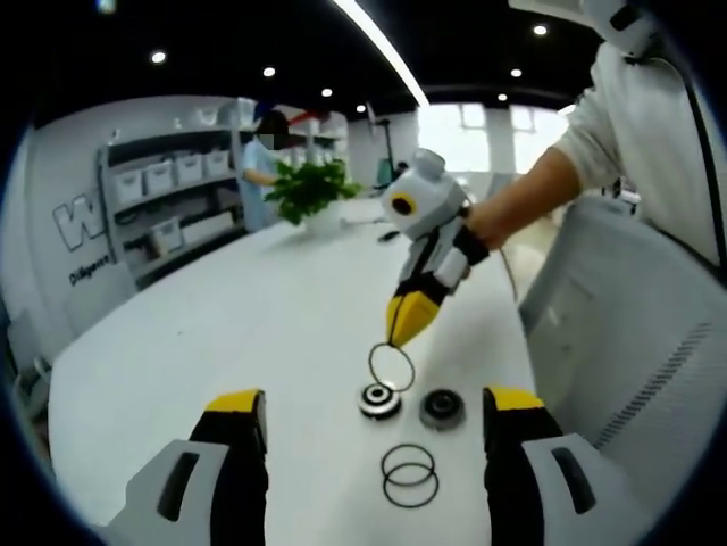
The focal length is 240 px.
Is a potted plant visible? Reply YES or NO.
=> YES
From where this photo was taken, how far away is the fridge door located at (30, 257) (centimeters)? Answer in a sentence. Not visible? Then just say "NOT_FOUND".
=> NOT_FOUND
Which is the more distant of pixel (414, 323) and pixel (258, 203)? Answer in a sentence.
=> Pixel (258, 203) lies farther out.
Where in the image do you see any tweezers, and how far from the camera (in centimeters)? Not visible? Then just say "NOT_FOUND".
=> NOT_FOUND
Give a pixel on a wheel, and its distance along the optical axis in centimeters. Not visible? Then just say "NOT_FOUND".
=> (377, 400), 20.7 cm
